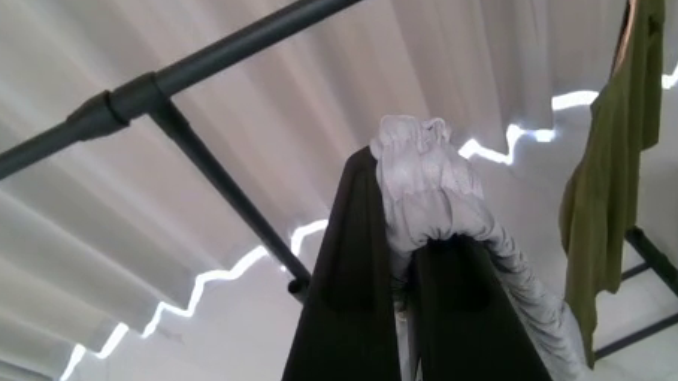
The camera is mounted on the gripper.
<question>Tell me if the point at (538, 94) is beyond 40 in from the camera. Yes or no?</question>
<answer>Yes</answer>
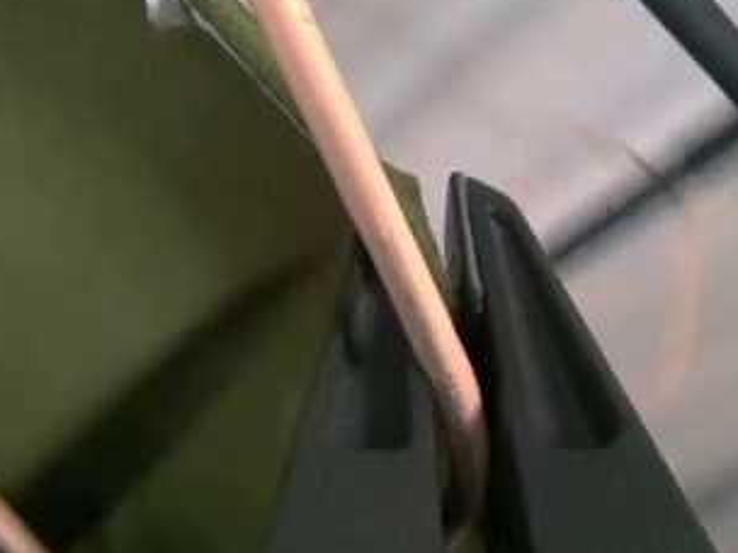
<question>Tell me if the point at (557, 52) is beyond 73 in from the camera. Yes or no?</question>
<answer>No</answer>
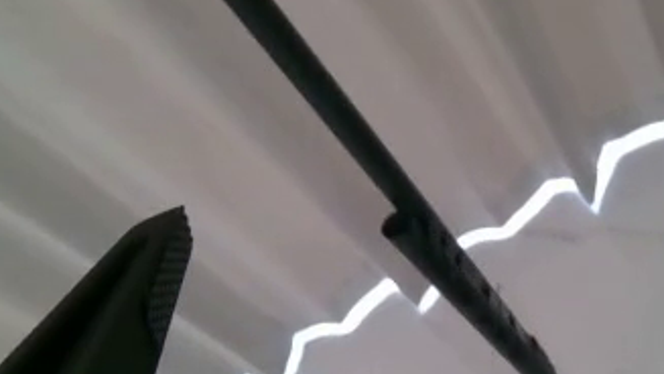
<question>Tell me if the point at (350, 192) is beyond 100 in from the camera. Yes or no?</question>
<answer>No</answer>
